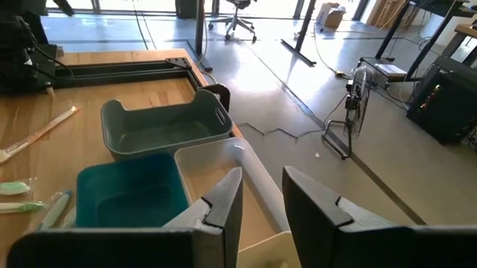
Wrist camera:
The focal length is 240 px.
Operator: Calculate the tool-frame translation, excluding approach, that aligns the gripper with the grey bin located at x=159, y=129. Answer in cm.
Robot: left 18.0cm, down 10.9cm
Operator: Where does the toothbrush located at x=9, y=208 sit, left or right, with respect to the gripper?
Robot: left
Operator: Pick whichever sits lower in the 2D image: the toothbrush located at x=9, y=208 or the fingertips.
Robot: the toothbrush located at x=9, y=208
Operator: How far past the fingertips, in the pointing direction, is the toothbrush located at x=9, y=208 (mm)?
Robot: approximately 172mm
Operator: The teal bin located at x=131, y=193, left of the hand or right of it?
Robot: left
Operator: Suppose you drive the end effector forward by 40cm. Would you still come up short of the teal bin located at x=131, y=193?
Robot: no
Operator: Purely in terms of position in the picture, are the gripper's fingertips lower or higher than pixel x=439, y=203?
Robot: higher
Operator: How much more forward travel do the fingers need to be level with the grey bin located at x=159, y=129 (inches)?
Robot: approximately 14.4in
